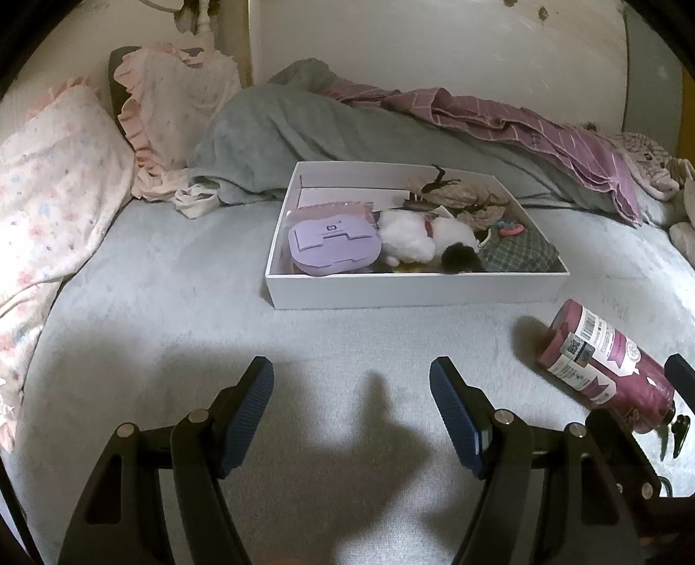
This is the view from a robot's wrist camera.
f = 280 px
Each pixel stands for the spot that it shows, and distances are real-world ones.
I'd like to know the distance between the point at <414, 520> and the point at <193, 325>.
roughly 215 millimeters
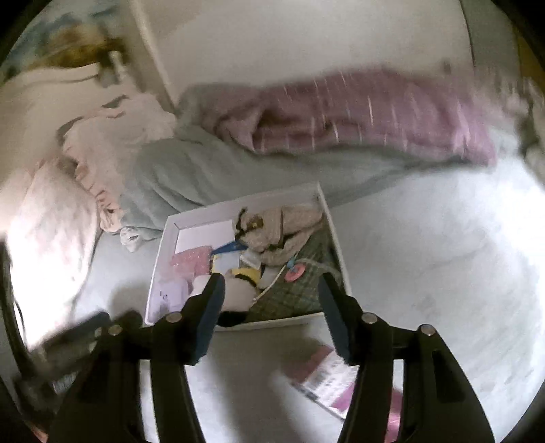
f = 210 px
I'd like to know the distance between the point at <189, 231> and the point at <312, 58>.
roughly 1004 millimeters
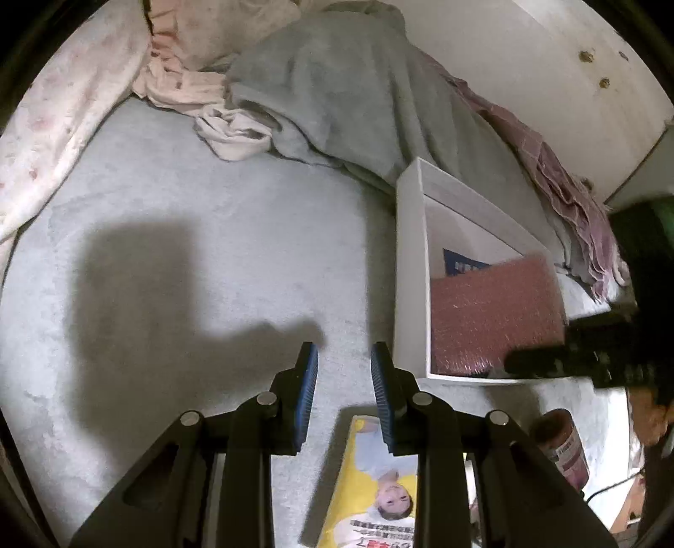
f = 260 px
I'd like to know the distance between the point at <459, 369> and the point at <423, 404>.
roughly 102 millimeters
